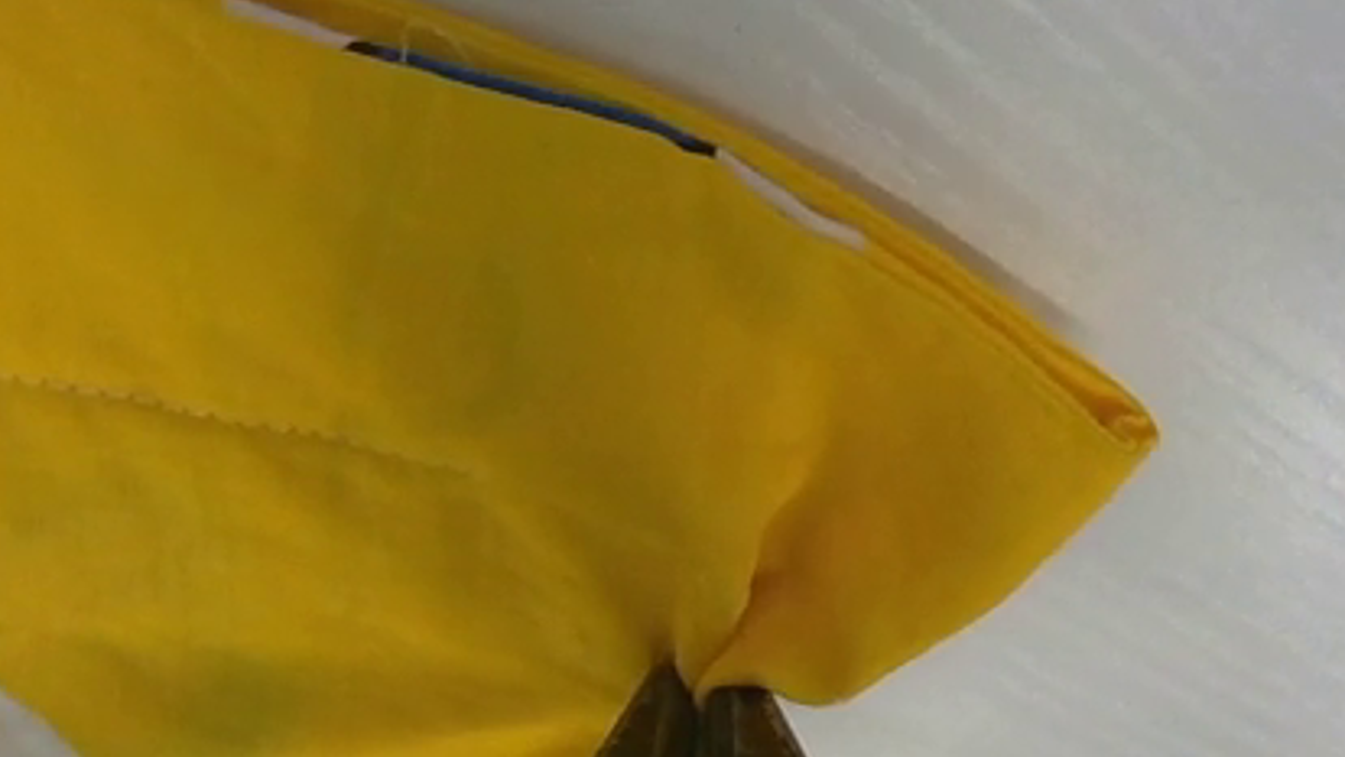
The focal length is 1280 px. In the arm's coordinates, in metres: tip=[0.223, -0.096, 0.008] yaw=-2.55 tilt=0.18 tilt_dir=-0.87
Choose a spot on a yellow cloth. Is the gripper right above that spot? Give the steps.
Yellow cloth: pixel (297, 407)
Where the gripper would land: (702, 687)
Error right in the picture ≈ -0.039 m
Error up in the picture ≈ 0.039 m
Picture right, in the arm's axes = (cos(yaw), sin(yaw)) = (cos(-2.55), sin(-2.55)) = (-0.830, -0.558)
Picture up, in the arm's axes = (-sin(yaw), cos(yaw)) = (0.558, -0.830)
Move = error right × picture right + error up × picture up = -0.039 × (-0.830, -0.558) + 0.039 × (0.558, -0.830) = (0.054, -0.011) m
Goal = tip + move = (0.223, -0.096) + (0.054, -0.011) = (0.277, -0.107) m
Length of the move = √(0.054² + (-0.011)²) = 0.055 m
Lined up (within 0.02 m)? 0.055 ≥ 0.02, so no
